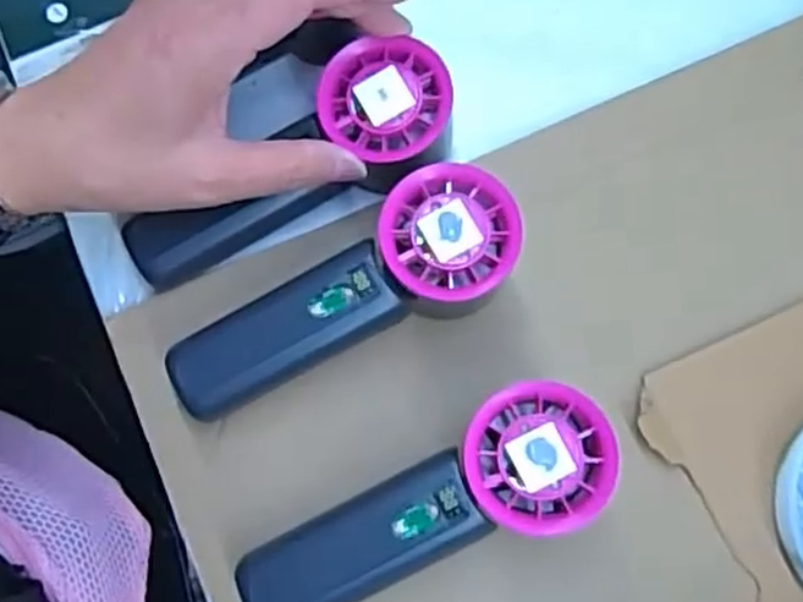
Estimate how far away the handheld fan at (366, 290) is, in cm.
36.8
